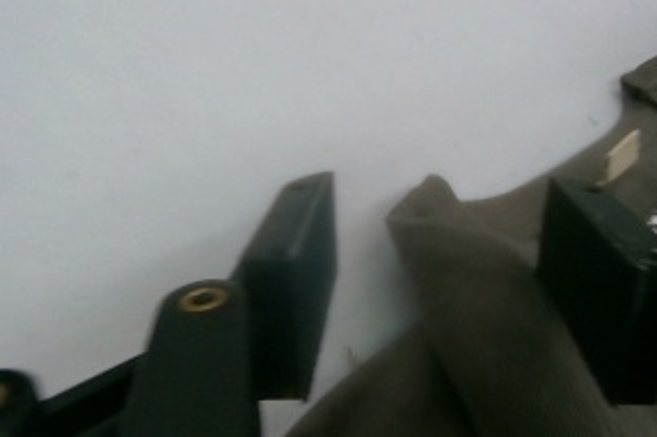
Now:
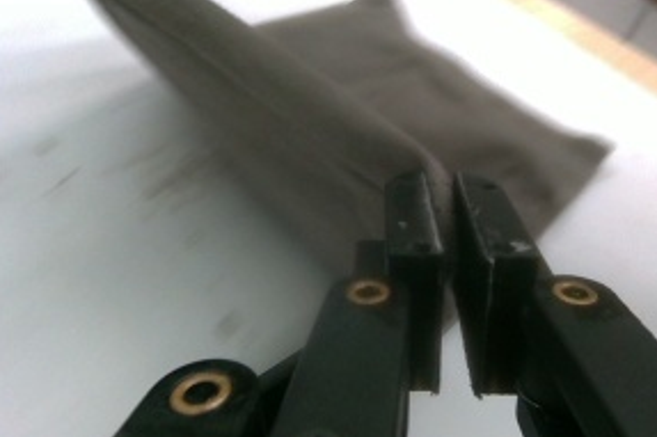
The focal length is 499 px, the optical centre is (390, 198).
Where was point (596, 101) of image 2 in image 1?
out of view
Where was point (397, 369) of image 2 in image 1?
on the gripper
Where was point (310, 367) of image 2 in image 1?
on the gripper
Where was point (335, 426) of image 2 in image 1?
on the gripper
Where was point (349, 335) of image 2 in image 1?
on the gripper
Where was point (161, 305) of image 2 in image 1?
out of view
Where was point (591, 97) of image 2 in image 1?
out of view
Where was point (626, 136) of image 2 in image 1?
out of view
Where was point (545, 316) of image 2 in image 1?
on the gripper
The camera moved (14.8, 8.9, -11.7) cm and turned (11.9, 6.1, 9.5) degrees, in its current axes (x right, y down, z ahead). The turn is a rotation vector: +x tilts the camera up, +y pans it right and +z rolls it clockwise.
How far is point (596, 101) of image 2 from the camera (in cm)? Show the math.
Same point in image 1: out of view, so can't triangulate
Depth by eye ~ 38.1 cm
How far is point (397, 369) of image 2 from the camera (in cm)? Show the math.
Same point in image 1: it moves with the camera, so can't triangulate
Depth by eye ~ 5.8 cm
